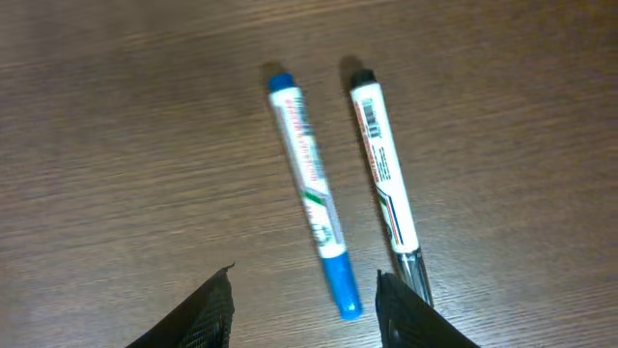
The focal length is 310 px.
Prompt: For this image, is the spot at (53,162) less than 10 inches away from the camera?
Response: Yes.

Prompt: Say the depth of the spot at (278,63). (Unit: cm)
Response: 17.9 centimeters.

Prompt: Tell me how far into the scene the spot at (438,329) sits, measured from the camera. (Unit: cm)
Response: 6.2 centimeters.

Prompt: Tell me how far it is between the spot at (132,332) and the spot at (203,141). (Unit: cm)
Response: 12.3 centimeters.

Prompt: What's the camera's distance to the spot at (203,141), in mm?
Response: 181 millimeters.

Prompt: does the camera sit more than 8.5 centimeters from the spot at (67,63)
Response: Yes.

